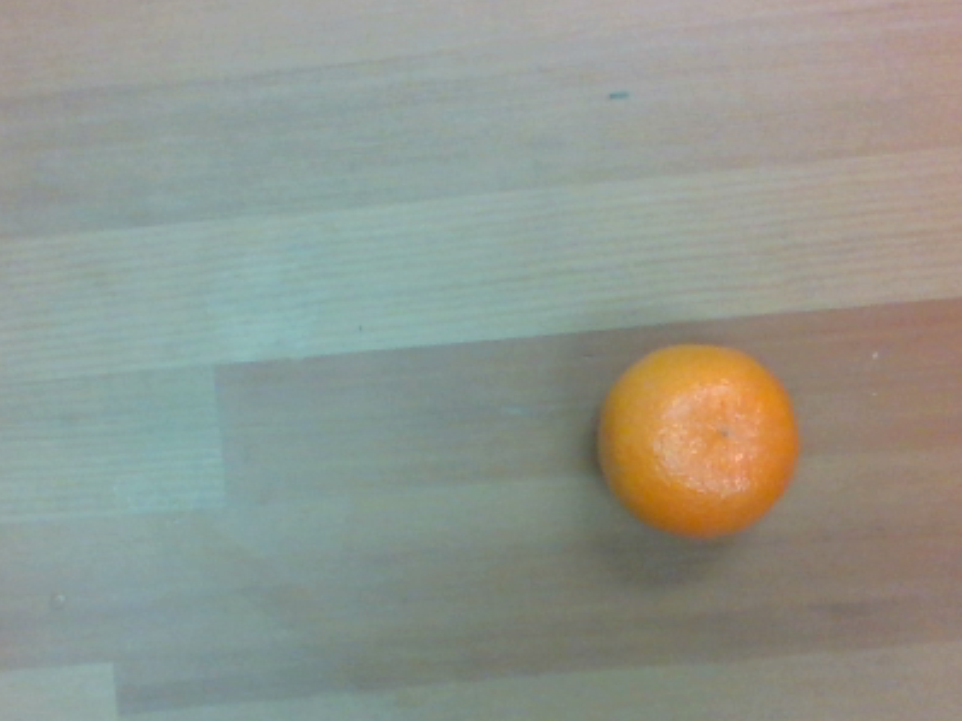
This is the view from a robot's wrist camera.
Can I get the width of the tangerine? 51 millimeters, roughly.
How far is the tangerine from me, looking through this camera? It's 375 millimeters away.
